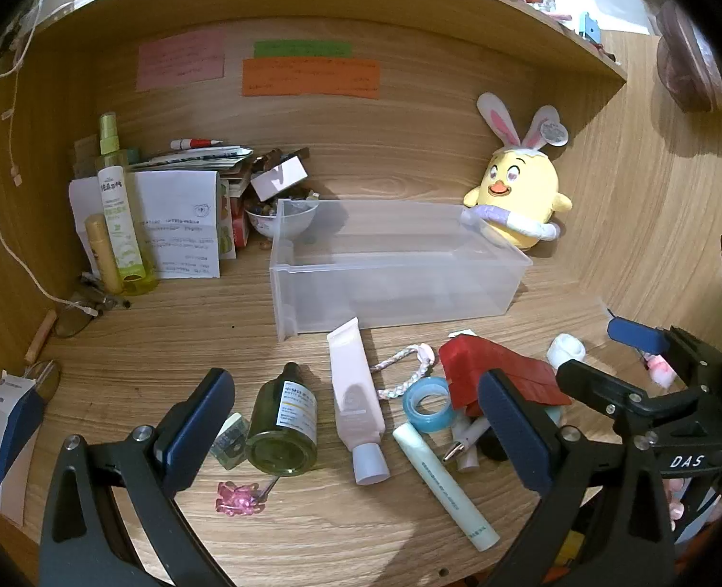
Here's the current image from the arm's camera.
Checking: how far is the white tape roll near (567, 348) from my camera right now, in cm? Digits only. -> 23.6
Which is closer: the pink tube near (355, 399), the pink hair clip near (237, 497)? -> pink hair clip
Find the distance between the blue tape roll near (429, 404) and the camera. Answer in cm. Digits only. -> 20.7
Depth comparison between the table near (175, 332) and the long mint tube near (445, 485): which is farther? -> table
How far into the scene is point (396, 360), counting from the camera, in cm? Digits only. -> 24.9
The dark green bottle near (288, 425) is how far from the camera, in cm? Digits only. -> 14.1
